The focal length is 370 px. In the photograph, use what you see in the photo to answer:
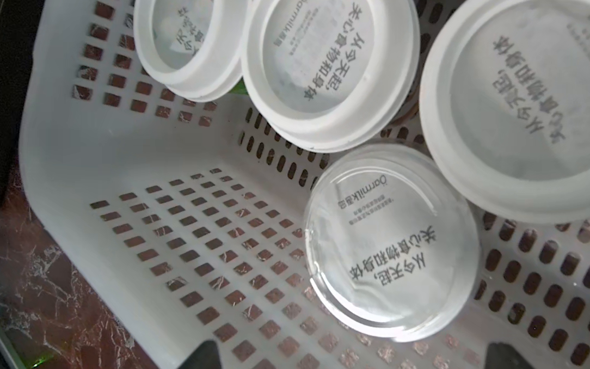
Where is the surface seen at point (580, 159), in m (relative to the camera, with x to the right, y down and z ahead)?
(0.078, -0.006, 0.089)

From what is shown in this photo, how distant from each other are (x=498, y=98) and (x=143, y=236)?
6.31 inches

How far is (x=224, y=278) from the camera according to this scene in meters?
0.171

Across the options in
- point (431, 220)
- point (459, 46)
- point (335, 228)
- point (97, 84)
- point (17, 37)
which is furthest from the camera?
point (17, 37)

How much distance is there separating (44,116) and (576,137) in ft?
0.759

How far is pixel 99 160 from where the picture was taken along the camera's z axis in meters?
0.216

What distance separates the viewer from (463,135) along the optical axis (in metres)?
0.109

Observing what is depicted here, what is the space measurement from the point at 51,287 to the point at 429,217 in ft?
1.328

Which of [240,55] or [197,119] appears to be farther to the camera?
[197,119]

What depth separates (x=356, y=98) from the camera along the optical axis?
12.2cm

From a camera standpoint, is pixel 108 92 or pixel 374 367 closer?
pixel 374 367

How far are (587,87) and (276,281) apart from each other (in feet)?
0.457

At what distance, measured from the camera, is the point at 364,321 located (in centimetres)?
14.7

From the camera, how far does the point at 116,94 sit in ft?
0.719

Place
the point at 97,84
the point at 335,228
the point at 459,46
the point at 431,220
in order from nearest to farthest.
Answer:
1. the point at 459,46
2. the point at 431,220
3. the point at 335,228
4. the point at 97,84

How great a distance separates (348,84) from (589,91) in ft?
0.250

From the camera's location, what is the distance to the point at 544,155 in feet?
0.316

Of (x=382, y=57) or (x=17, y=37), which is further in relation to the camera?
(x=17, y=37)

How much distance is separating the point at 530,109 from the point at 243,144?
0.190 metres

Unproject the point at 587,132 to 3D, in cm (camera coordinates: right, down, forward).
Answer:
(8.1, -1.3, 8.9)

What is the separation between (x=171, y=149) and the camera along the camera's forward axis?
0.798ft

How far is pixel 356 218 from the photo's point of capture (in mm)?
149

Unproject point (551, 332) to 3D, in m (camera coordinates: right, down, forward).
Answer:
(0.118, 0.064, 0.158)
